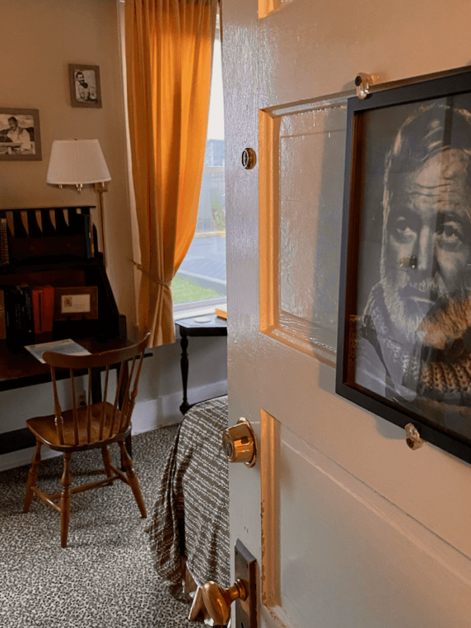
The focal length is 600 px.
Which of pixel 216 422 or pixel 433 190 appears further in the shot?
pixel 216 422

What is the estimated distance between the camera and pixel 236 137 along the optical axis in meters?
0.80

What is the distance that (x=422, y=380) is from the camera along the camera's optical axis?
1.60 ft

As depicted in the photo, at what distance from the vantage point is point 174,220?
364 cm

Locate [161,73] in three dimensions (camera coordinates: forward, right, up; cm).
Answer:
(343, -43, 140)

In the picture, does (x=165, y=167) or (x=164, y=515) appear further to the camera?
(x=165, y=167)

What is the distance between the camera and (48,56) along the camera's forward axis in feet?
10.5

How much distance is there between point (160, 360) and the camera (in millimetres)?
3870

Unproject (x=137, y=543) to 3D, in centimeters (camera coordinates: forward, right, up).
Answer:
(272, -43, -102)

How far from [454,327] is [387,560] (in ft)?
0.89

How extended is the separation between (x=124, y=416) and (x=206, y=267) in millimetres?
1634

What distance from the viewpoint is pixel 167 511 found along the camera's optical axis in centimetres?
233

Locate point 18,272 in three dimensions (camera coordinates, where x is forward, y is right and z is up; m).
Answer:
(3.09, -1.11, 0.21)

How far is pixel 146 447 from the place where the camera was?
11.9 feet

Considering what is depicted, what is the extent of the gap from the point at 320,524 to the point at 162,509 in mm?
1776

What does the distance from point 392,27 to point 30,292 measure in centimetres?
294

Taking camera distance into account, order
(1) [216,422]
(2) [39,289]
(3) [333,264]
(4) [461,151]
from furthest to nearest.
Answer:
(2) [39,289] > (1) [216,422] > (3) [333,264] > (4) [461,151]

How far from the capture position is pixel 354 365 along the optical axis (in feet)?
1.90

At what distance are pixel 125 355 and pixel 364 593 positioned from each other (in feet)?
6.74

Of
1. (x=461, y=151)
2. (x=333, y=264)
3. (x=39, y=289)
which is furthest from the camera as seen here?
(x=39, y=289)

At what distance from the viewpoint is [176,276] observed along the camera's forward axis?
410cm

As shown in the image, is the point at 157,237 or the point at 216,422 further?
the point at 157,237

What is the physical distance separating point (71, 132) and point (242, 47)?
2806mm
